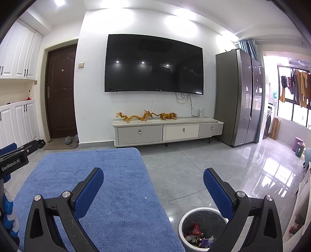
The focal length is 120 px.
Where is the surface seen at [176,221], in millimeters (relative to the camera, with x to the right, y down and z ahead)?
(153, 595, 649)

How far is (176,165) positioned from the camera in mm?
1341

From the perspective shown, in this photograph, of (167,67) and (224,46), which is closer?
(167,67)

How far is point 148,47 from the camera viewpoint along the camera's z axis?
1.391m

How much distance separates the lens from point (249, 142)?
2.018 meters

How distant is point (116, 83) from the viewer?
1447 millimetres

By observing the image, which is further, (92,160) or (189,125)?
(189,125)

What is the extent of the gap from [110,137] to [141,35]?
1649mm

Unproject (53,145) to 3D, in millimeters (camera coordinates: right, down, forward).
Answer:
(-1872, 190, 1667)

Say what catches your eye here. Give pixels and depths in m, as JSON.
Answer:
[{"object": "bin", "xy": [202, 213], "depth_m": 0.481}]

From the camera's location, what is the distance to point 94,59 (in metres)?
1.296

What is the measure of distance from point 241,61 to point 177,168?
6.480 feet

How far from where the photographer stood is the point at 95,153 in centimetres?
59.1

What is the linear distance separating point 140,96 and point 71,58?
5.700ft

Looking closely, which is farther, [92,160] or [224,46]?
[224,46]

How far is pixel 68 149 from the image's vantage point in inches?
61.83

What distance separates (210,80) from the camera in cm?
192.6

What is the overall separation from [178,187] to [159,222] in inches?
32.34
